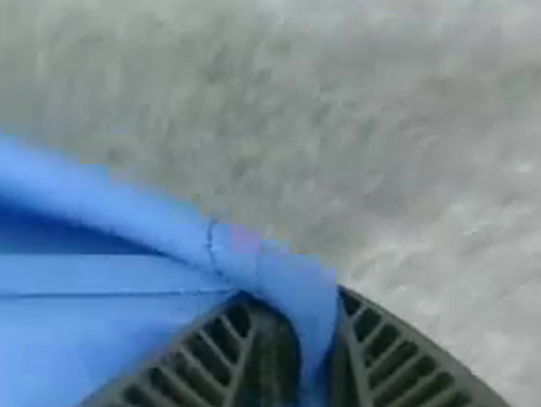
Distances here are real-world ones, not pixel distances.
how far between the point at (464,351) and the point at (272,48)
13.2 cm
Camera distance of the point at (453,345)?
30.2 cm
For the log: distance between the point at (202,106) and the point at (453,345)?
12.6 cm
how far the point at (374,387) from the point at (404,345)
0.8 cm
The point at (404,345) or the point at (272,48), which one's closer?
The point at (404,345)
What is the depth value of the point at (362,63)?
31.3 cm
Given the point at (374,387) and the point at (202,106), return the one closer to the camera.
The point at (374,387)
